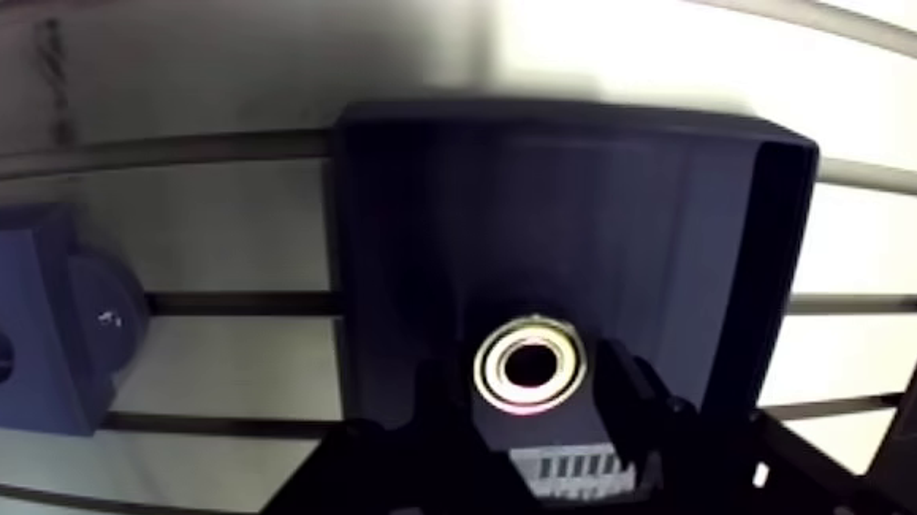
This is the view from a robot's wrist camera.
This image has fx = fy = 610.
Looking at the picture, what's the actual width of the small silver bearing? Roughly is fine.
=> 3 centimeters
